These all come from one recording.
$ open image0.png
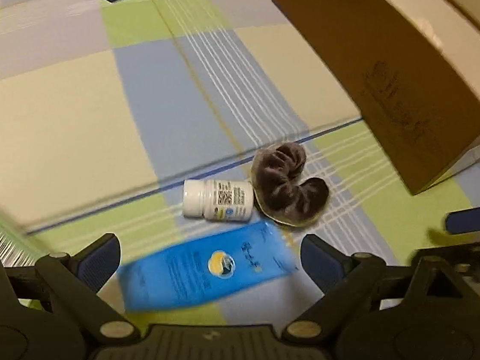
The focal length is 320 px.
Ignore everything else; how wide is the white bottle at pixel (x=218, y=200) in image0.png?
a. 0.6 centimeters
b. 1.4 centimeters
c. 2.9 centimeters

c

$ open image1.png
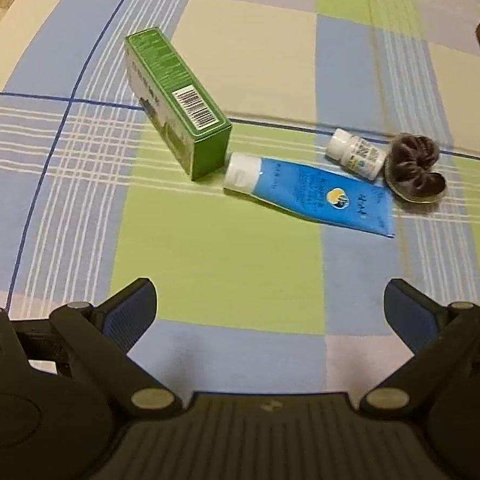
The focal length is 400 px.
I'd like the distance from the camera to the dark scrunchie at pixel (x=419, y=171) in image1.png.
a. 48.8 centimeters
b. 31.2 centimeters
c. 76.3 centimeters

b

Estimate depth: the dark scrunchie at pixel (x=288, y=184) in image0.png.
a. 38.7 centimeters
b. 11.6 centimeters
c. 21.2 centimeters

c

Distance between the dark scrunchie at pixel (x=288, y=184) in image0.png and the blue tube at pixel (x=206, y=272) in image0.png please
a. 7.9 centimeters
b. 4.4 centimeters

a

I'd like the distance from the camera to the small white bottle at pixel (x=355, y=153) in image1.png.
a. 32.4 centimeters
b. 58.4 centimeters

a

